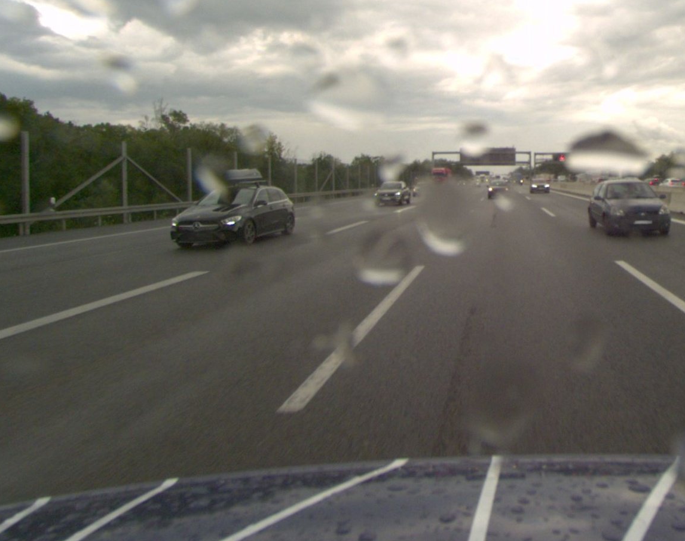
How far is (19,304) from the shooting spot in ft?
32.4

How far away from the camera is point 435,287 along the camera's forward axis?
8.50 meters

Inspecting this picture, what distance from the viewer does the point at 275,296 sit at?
29.2 feet

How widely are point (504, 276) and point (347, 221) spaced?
14.7 m

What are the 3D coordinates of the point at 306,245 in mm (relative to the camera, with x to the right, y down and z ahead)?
(-786, -701, 15426)

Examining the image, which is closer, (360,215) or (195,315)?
(195,315)

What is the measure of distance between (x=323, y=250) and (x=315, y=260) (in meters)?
1.67

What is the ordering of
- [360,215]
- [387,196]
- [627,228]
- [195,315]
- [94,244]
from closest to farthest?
1. [195,315]
2. [627,228]
3. [94,244]
4. [360,215]
5. [387,196]

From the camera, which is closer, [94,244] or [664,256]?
[664,256]

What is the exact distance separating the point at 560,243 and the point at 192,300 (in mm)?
8090

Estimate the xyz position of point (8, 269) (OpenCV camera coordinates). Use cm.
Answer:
(-672, -20, 1425)

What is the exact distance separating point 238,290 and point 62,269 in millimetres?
5810

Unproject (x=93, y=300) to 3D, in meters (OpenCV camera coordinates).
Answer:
(-3.49, 0.35, 9.74)

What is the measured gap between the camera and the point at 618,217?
14.6 m

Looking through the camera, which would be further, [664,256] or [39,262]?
[39,262]

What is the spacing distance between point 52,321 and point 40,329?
0.71 feet

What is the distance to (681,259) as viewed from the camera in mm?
9170

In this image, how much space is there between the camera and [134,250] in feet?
54.8

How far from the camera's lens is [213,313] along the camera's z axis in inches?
316

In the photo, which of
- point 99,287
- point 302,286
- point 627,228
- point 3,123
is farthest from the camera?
point 3,123

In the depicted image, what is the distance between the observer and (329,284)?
951 centimetres

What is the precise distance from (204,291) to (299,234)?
910 cm

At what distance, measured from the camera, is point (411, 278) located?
9309mm
